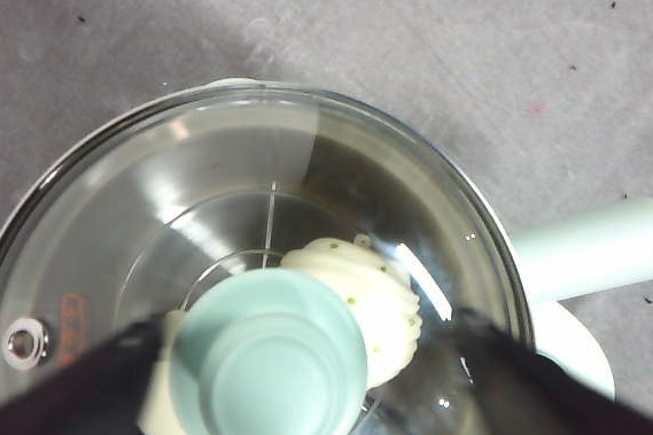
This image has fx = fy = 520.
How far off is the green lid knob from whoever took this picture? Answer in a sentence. In camera coordinates, the green lid knob has a depth of 10.4 cm.
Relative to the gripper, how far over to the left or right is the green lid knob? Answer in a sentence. The lateral offset of the green lid knob from the gripper fingertips is 0.9 cm left.
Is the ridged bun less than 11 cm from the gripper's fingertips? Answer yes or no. Yes
